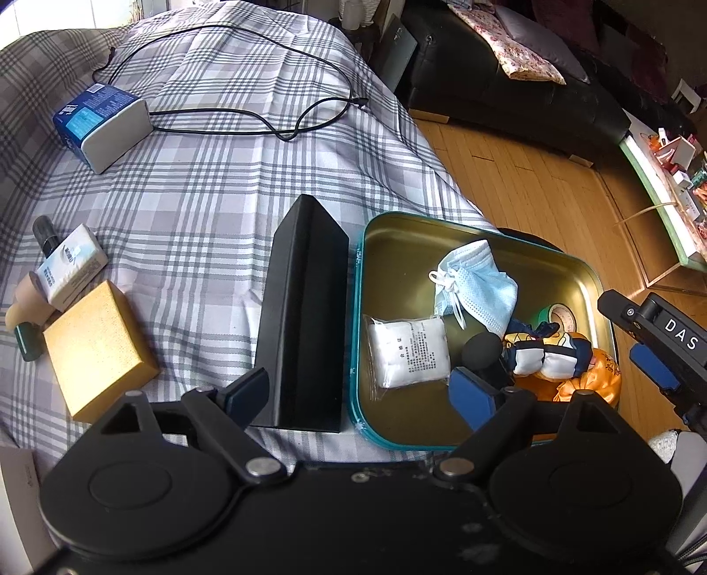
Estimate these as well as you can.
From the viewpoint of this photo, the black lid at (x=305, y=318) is 20.0 cm away.
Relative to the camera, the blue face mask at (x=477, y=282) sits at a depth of 27.0 cm.
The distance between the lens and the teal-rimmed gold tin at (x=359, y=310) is 24.0 cm.
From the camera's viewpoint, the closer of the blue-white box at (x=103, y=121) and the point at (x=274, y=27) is the blue-white box at (x=103, y=121).
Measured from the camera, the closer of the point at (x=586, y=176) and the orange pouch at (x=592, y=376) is the orange pouch at (x=592, y=376).
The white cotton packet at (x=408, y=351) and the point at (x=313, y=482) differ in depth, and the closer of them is the point at (x=313, y=482).
